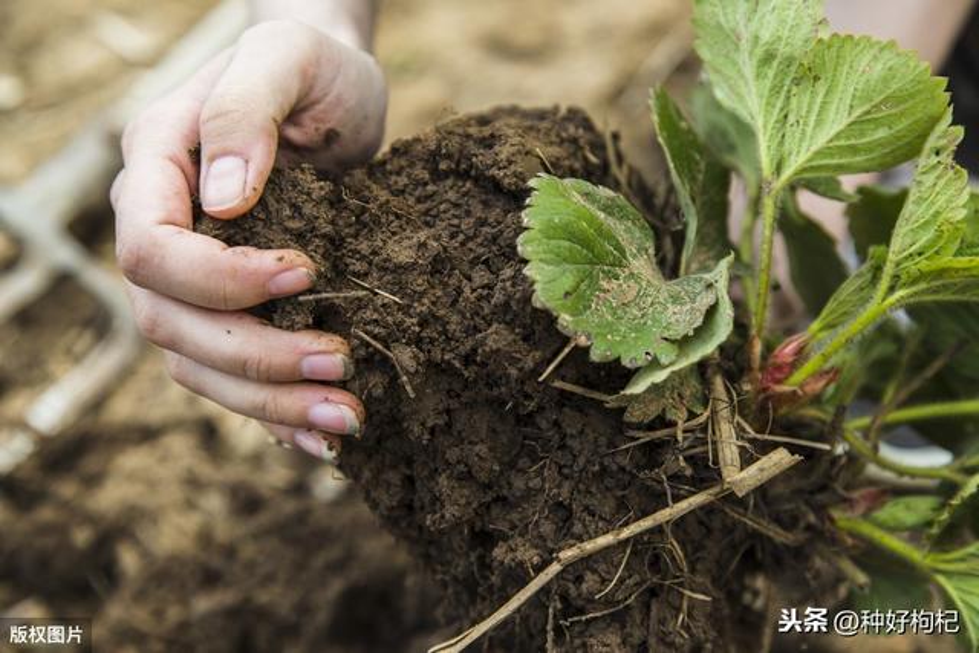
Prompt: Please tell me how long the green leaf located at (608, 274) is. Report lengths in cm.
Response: 6.3

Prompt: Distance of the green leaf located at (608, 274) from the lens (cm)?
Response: 39.1

